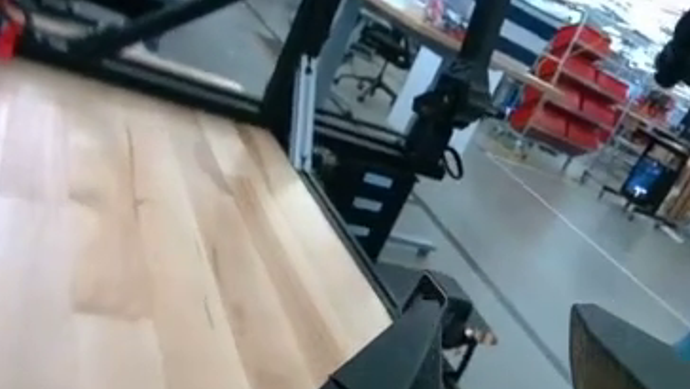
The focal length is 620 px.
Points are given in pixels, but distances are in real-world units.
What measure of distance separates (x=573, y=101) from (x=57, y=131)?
4.207 metres

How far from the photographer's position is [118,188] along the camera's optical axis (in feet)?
1.672

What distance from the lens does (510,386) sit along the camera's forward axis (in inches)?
96.14

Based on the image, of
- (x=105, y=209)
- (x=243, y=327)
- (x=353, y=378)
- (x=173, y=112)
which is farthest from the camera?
(x=173, y=112)

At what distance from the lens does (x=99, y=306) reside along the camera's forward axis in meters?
0.372

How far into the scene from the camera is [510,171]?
5.325m

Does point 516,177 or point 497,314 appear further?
point 516,177

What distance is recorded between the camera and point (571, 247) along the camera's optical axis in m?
4.520

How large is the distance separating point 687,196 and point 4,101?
5437mm

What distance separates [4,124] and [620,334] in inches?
21.46

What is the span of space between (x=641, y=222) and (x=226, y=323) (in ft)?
18.275

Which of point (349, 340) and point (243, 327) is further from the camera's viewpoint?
point (349, 340)

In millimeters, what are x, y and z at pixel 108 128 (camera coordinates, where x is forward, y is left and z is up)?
(622, 216, 61)

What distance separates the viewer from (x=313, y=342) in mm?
415

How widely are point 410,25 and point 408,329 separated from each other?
237.2cm

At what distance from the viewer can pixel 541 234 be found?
14.872 feet

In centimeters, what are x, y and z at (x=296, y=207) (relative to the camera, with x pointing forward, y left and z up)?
(64.1, 4.6, -1.4)

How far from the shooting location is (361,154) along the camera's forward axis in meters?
0.917

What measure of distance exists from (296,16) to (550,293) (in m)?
3.147

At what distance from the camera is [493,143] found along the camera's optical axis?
5.547 metres

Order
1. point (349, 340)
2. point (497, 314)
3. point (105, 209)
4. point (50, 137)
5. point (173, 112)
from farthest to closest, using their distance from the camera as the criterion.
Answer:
point (497, 314)
point (173, 112)
point (50, 137)
point (105, 209)
point (349, 340)

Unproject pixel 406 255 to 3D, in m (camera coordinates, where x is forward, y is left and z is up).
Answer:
(3.264, -0.336, -0.325)

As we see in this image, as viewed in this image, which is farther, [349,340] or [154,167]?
[154,167]
